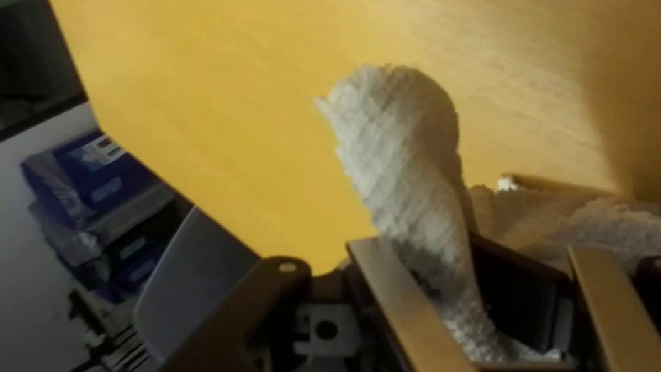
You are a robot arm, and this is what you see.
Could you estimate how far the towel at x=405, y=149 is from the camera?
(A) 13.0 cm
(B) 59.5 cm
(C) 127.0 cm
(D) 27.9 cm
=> (A) 13.0 cm
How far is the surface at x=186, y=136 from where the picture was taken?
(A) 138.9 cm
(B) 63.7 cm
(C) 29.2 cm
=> (B) 63.7 cm
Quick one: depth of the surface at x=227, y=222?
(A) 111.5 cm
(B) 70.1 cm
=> (B) 70.1 cm
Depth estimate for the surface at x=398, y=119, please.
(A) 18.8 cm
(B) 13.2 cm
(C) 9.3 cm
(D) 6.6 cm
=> (B) 13.2 cm
